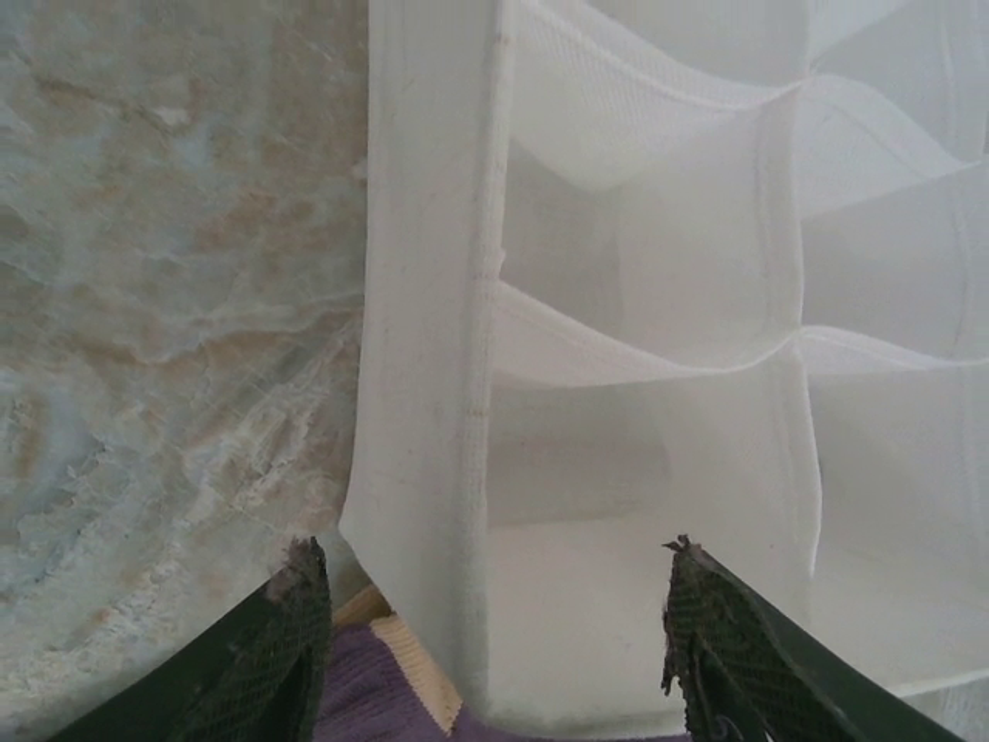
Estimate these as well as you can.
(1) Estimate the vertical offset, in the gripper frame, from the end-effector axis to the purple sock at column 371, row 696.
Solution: Down 3.2 in.
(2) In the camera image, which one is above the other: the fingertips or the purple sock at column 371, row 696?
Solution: The fingertips.
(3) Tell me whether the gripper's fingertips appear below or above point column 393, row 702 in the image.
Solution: Above.
